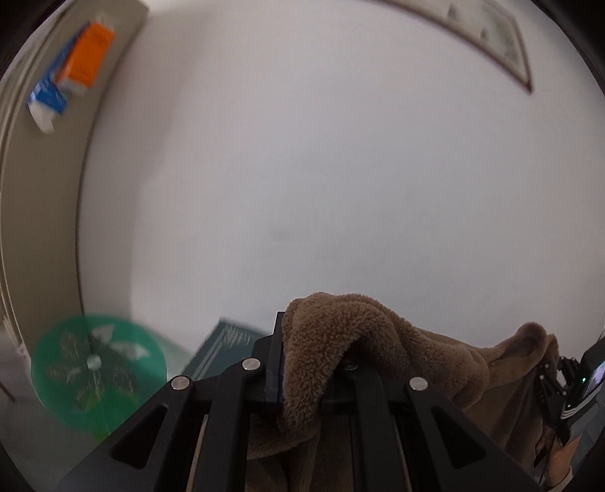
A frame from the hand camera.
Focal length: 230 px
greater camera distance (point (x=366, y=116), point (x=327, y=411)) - Point (x=366, y=116)
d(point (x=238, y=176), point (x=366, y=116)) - 0.316 metres
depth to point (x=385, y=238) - 0.490 metres
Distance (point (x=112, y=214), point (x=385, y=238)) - 0.736 metres
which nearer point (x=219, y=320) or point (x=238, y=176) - Point (x=238, y=176)
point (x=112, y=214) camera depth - 0.499 metres
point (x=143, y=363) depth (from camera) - 0.517 metres
